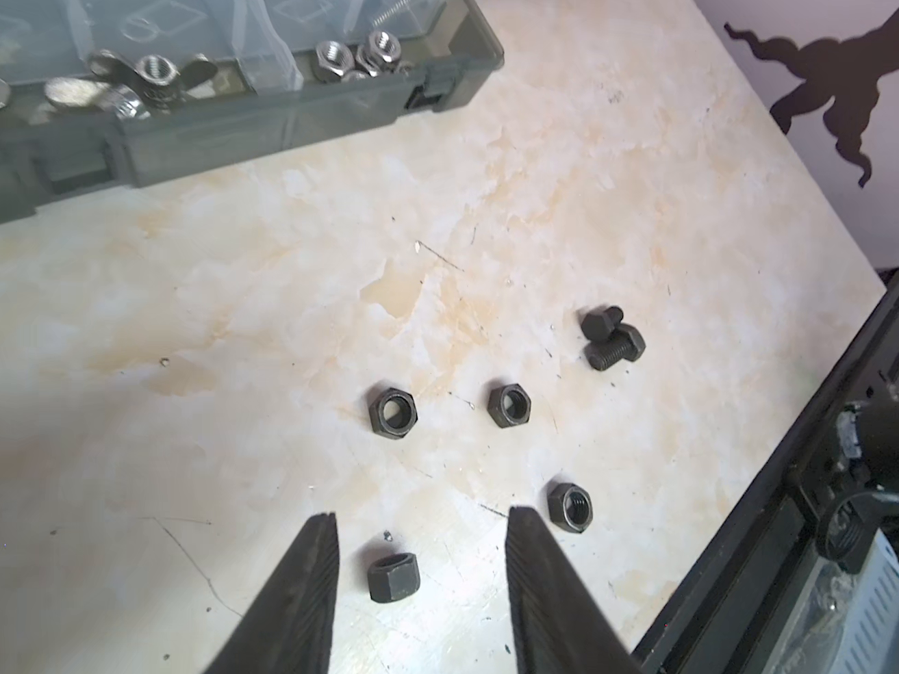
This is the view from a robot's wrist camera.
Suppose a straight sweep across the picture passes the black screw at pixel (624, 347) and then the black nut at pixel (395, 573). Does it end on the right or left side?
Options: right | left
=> left
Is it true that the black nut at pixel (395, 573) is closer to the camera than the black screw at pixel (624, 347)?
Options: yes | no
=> yes
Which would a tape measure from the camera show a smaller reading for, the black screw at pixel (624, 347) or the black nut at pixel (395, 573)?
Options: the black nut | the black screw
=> the black nut
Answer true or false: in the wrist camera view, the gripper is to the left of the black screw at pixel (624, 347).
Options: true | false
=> true
